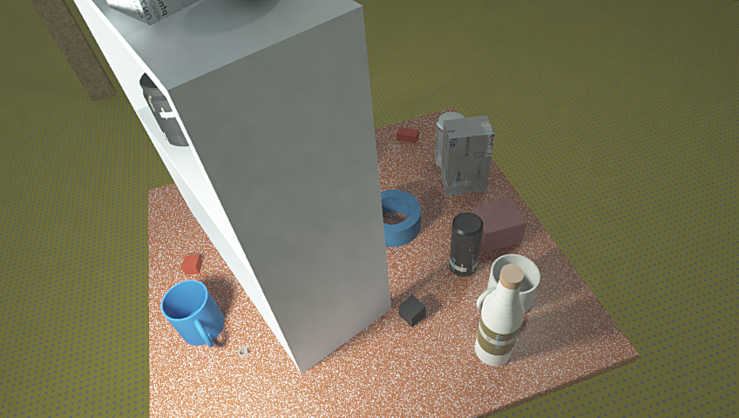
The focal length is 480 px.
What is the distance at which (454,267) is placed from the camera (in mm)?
894

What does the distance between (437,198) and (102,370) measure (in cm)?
131.1

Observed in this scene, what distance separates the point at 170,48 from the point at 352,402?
0.59 m

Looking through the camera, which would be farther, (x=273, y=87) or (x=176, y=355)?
(x=176, y=355)

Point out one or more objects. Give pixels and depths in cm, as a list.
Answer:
- box (500, 224): 90.5 cm
- mug (186, 305): 87.9 cm
- block (192, 264): 95.2 cm

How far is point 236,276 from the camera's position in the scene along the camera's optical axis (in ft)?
3.05

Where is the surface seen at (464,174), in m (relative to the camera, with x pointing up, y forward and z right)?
(0.072, 1.002, 0.201)

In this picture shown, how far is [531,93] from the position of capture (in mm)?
2396

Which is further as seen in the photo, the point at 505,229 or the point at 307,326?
the point at 505,229

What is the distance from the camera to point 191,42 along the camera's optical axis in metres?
0.43

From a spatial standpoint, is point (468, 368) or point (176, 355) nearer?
point (468, 368)

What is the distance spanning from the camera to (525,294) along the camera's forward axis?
792 millimetres

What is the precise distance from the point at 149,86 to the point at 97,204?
170.3 cm

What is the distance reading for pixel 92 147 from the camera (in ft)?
7.88

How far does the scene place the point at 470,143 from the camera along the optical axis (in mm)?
937

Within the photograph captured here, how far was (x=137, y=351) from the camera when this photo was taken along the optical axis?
1633mm

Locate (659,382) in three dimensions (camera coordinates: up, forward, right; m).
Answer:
(-0.519, 1.423, 0.866)

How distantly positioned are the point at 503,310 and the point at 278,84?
0.44 metres
